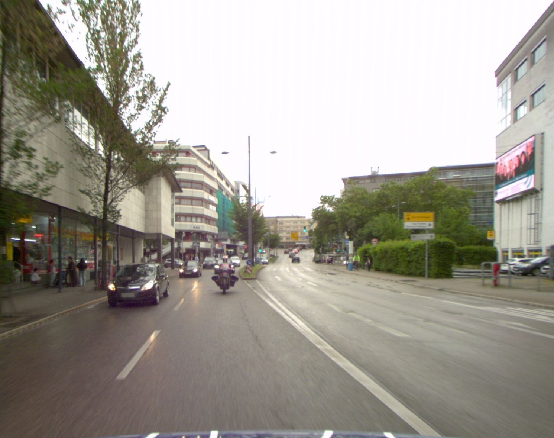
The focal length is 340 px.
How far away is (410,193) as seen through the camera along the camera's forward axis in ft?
241

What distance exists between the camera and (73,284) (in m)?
15.2

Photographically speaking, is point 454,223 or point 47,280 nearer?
point 47,280

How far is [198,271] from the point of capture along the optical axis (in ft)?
87.3

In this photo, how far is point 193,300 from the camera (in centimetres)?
1275

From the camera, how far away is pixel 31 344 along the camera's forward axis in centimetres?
589

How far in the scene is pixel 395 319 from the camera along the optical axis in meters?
10.4

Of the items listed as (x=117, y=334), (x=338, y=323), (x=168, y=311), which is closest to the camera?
(x=117, y=334)

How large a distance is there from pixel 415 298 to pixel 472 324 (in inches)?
261

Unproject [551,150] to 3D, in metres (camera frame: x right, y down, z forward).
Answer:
(25.51, -6.18, 39.16)

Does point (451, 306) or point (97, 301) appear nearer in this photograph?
point (97, 301)

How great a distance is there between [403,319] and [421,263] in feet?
60.6

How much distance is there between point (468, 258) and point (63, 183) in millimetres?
50686

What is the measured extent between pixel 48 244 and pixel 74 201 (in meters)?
2.83

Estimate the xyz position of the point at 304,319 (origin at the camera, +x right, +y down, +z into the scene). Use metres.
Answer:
(0.68, 2.77, 9.28)

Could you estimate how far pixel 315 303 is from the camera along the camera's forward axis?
13.0 meters

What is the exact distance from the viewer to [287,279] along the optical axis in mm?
26396

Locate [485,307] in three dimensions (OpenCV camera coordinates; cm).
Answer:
(779, 349, 1440)

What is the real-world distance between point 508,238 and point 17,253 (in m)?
51.2

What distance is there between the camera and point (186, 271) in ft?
86.4

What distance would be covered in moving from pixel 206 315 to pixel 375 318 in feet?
16.3

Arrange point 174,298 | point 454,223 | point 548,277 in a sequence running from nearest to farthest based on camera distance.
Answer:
1. point 174,298
2. point 548,277
3. point 454,223

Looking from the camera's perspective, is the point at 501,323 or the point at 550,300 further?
the point at 550,300
